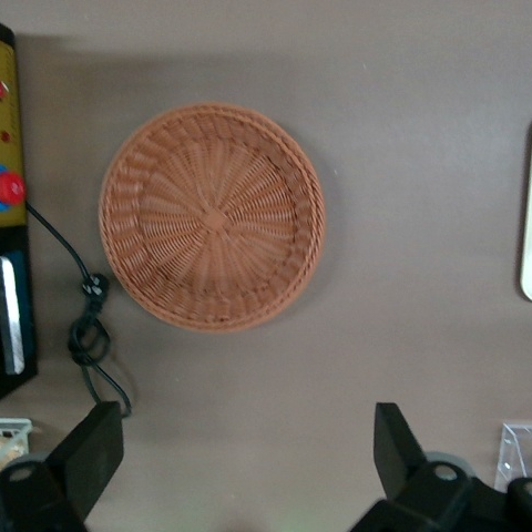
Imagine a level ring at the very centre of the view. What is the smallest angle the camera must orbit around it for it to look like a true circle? 10 degrees
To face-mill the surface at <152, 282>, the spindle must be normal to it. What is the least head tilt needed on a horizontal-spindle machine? 35 degrees
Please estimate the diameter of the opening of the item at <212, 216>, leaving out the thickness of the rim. 272 millimetres
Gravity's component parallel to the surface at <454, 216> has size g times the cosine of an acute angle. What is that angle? 90 degrees
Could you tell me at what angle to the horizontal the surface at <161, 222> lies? 1 degree
